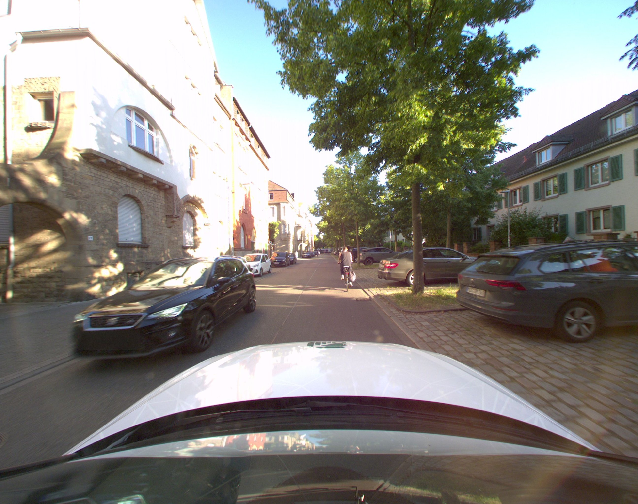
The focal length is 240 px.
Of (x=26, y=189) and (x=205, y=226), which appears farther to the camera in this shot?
(x=205, y=226)

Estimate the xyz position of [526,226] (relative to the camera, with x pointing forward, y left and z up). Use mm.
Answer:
(15471, -13130, 1543)

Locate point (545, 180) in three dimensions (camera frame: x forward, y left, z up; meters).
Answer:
(17.42, -16.23, 5.07)

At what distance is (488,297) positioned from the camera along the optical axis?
406cm

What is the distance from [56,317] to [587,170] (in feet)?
83.0

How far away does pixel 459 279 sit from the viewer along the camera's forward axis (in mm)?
4870

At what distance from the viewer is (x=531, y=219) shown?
15.4 meters

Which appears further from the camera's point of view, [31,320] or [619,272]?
[31,320]

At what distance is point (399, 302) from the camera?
6.35 meters

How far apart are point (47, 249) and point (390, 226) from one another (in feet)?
85.5

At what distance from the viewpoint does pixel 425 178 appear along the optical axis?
15.5 feet

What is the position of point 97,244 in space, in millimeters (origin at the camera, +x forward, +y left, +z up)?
(8418, 7978, 220)

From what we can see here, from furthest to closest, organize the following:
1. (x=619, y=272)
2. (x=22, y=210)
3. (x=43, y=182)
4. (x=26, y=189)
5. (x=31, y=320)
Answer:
1. (x=22, y=210)
2. (x=43, y=182)
3. (x=26, y=189)
4. (x=31, y=320)
5. (x=619, y=272)

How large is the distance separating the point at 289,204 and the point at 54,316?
45.7m

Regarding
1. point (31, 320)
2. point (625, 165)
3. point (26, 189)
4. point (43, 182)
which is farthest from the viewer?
point (625, 165)

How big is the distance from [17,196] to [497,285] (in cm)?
1129

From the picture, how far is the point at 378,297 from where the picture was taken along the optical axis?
7.41 metres

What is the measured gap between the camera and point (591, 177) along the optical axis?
14.5 meters

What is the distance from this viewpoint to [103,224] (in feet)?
28.5

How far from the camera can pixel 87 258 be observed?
8.05 metres

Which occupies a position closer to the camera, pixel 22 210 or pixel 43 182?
pixel 43 182

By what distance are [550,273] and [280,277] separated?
1238 cm

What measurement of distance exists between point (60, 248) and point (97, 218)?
1.39 meters
